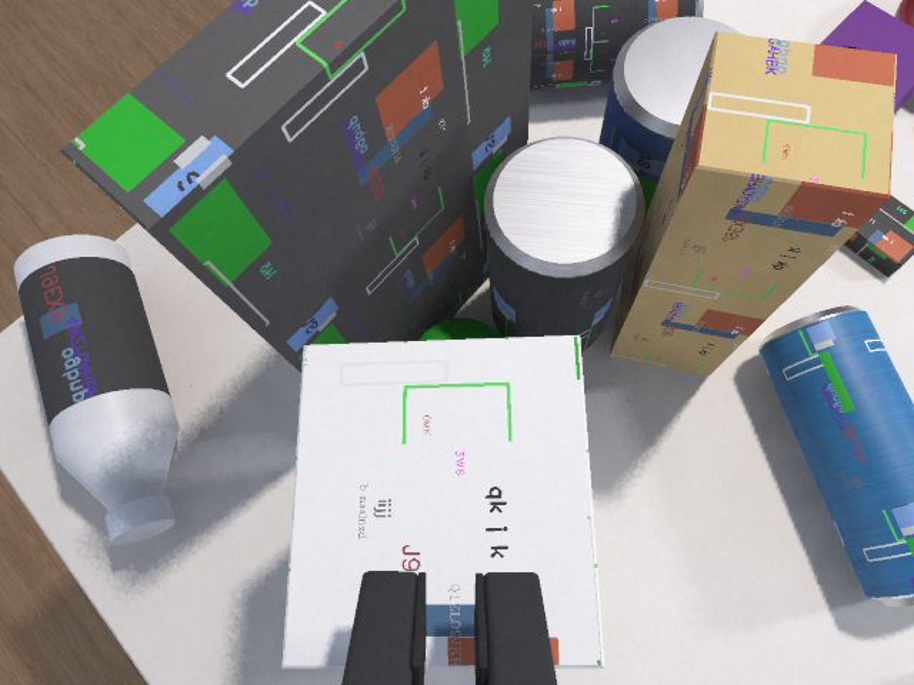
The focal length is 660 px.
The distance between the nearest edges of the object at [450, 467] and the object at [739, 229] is 62 millimeters.
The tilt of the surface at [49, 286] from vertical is 89 deg.
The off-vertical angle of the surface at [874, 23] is 90 deg.
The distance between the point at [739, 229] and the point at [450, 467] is 128 millimeters.
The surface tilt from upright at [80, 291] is 64 deg.
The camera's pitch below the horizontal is 71 deg.
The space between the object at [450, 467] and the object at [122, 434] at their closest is 112 millimeters.
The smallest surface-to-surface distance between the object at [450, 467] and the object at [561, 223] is 48 millimeters.
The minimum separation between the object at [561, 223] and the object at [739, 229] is 5 millimeters.
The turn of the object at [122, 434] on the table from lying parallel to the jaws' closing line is 66 deg.
